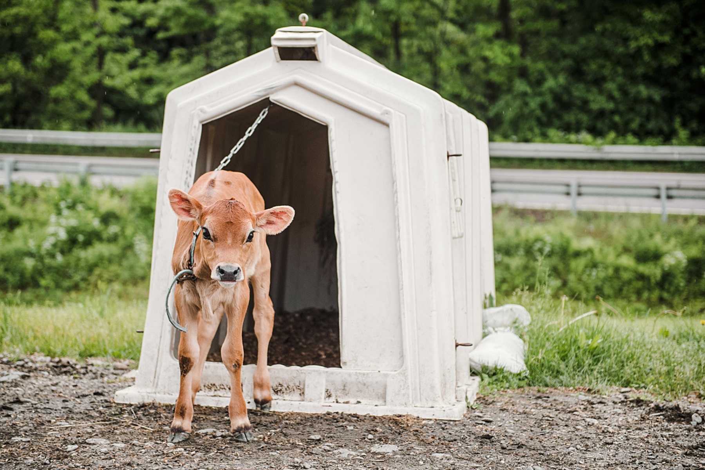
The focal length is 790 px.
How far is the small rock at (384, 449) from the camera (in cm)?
418.4
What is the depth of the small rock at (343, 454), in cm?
409.4
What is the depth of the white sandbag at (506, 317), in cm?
641.8
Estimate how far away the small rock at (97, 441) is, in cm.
426.2
